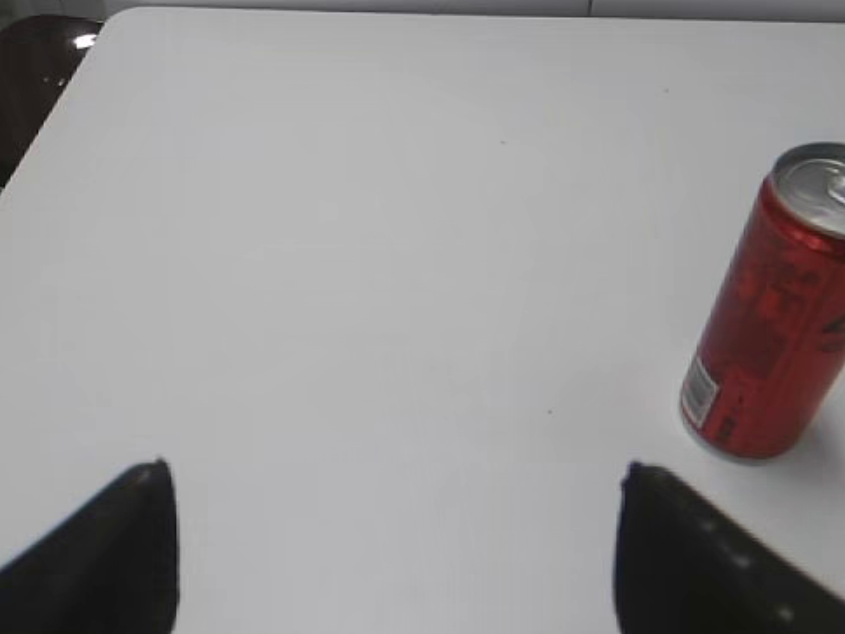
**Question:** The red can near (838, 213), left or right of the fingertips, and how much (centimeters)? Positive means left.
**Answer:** -16.2

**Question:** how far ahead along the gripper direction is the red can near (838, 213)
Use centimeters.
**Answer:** 20.3

